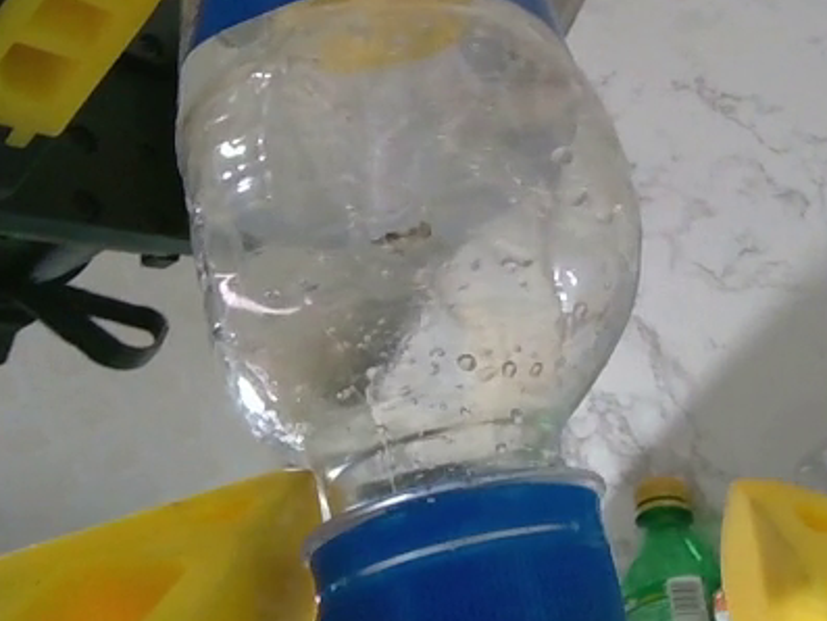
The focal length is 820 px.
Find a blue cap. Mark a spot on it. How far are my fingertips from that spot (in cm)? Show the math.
Where the fingertips would meet: at (525, 517), depth ≈ 9.3 cm
Blue cap: at (459, 601), depth ≈ 7.4 cm
Ahead = object depth − fingertip depth = 7.4 − 9.3 = -1.9 cm
Right of the fingertips ≈ -0.6 cm
Down from the fingertips ≈ 0.0 cm
Straight-line distance = √(ahead² + right² + down²) = √((-1.9)² + (-0.6)² + 0.0²) = 2.0 cm
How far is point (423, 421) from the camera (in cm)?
8.4
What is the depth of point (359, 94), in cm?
9.3
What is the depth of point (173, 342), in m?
0.653
